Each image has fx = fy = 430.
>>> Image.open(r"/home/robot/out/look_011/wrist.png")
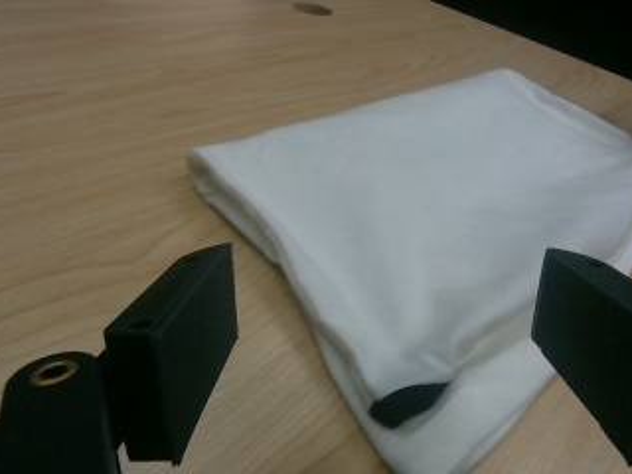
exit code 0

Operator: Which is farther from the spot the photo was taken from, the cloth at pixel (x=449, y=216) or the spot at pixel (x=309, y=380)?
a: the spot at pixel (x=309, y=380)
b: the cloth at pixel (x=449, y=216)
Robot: b
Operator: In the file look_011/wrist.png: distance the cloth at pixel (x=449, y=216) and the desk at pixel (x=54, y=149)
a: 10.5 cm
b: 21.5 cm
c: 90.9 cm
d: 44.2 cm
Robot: b
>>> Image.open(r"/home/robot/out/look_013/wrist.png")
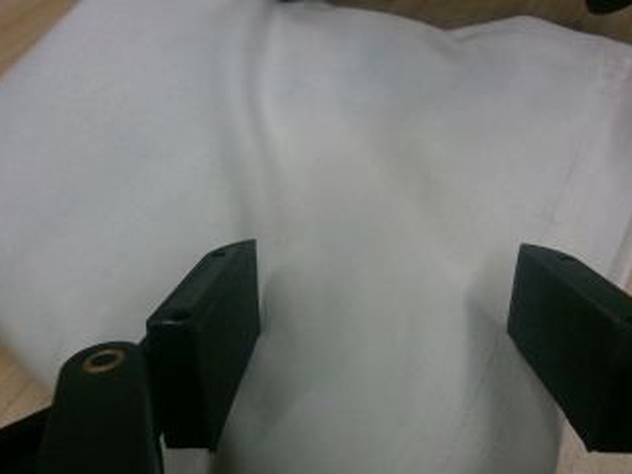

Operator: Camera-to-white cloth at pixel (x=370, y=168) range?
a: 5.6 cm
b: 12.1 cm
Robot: b
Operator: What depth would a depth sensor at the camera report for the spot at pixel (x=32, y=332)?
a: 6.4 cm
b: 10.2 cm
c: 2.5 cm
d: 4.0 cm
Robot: b
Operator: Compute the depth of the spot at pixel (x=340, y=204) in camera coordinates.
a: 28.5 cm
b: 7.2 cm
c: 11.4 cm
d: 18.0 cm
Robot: c
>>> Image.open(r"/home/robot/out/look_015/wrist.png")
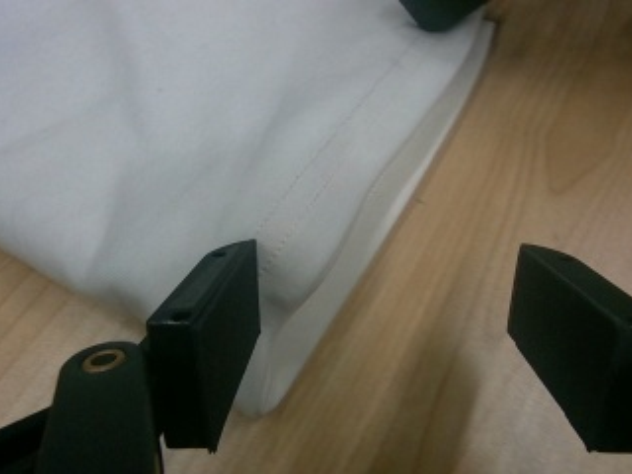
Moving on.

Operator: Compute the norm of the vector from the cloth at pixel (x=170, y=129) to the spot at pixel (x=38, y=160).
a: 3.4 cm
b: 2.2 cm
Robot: a
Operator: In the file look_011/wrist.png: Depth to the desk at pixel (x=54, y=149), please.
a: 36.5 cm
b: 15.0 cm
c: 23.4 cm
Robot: c
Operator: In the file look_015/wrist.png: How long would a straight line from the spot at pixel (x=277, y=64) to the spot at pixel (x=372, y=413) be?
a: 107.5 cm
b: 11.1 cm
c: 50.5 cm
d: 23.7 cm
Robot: b
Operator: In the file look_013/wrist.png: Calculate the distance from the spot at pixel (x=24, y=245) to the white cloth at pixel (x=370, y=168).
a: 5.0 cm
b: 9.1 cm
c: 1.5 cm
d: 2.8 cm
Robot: b
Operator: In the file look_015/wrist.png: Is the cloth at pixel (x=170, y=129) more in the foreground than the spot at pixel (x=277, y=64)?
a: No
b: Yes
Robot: b
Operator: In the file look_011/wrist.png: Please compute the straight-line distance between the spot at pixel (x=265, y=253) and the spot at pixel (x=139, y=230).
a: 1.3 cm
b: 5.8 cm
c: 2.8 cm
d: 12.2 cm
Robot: b
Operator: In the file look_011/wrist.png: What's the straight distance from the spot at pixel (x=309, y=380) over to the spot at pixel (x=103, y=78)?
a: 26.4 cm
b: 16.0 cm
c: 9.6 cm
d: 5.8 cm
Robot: a
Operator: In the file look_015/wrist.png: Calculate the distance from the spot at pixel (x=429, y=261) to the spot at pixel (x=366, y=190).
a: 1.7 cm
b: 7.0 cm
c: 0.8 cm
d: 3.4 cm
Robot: d
